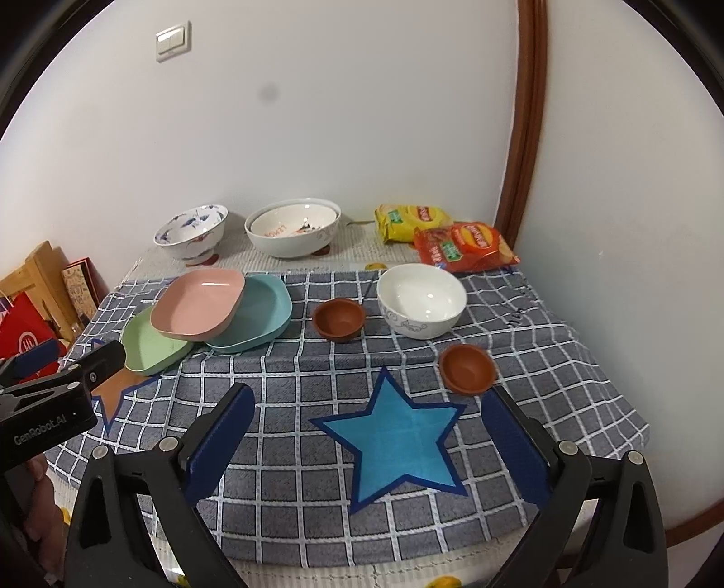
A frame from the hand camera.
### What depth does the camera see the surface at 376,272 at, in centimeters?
47.9 cm.

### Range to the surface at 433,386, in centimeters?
32.1 cm.

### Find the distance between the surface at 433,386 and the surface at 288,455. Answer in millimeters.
185 mm.

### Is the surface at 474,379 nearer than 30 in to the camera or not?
Yes.

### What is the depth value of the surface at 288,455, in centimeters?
25.2 cm.

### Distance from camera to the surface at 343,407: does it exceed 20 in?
No.

